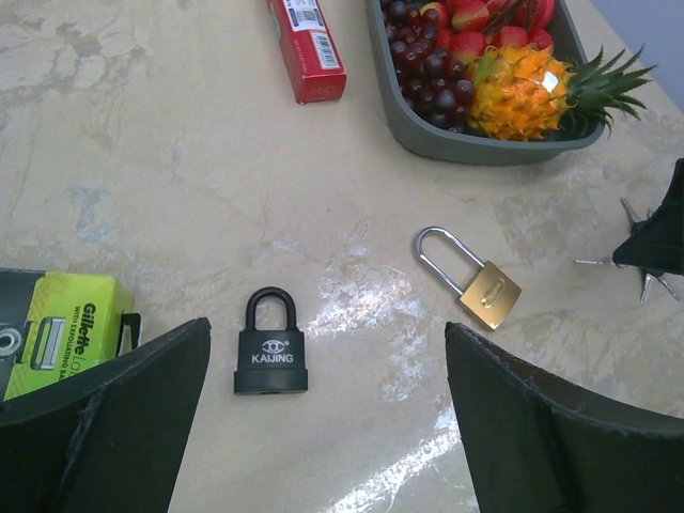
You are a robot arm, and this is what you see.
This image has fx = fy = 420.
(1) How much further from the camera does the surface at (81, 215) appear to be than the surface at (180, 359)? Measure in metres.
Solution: ~0.233 metres
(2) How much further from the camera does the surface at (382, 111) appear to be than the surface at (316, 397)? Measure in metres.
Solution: ~0.123 metres
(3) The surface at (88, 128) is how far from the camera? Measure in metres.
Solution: ~0.382 metres
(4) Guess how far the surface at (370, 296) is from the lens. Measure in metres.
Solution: ~0.388 metres
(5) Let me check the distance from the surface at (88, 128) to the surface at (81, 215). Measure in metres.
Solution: ~0.089 metres
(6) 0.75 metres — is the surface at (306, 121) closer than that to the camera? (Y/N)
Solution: Y
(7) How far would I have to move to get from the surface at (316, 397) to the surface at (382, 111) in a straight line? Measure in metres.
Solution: ~0.313 metres
